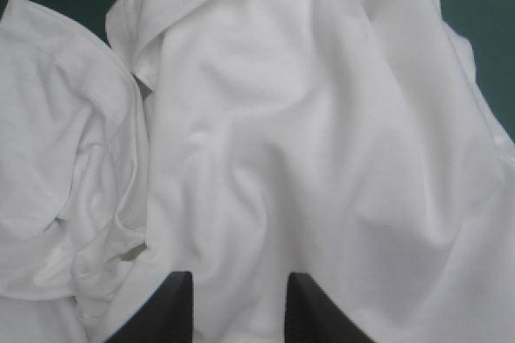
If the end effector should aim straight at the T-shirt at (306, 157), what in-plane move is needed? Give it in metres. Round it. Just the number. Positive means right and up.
0.03, 0.02

